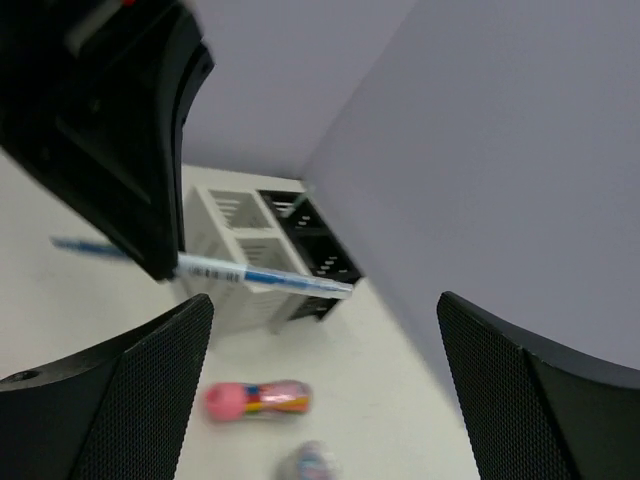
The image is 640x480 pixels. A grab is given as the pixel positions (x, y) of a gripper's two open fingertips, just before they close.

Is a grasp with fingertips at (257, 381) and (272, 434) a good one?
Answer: Yes

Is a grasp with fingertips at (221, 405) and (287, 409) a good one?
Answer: No

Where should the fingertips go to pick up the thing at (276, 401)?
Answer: [[253, 434], [259, 379]]

